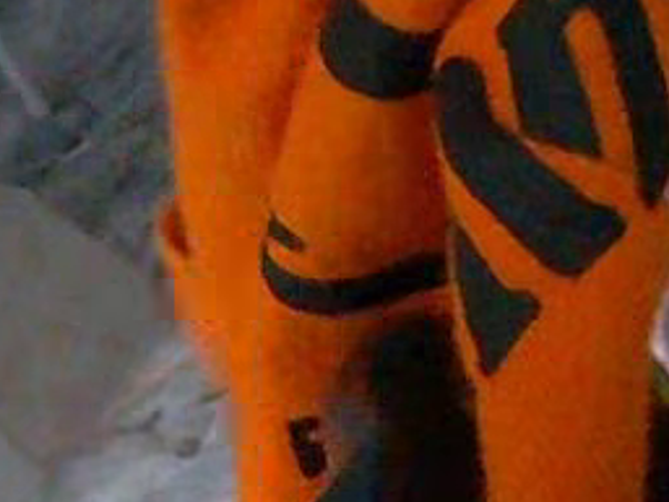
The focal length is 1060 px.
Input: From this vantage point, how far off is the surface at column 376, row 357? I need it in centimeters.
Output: 8.5 centimeters
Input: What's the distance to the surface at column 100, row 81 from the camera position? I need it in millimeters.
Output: 1230 millimeters
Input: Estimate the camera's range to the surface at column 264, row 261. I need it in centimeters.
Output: 9.4 centimeters
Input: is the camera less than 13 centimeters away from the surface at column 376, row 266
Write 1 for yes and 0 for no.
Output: 1
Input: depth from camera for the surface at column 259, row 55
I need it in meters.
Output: 0.089 meters
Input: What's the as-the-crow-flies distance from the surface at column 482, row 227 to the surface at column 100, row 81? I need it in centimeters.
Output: 121.4 centimeters
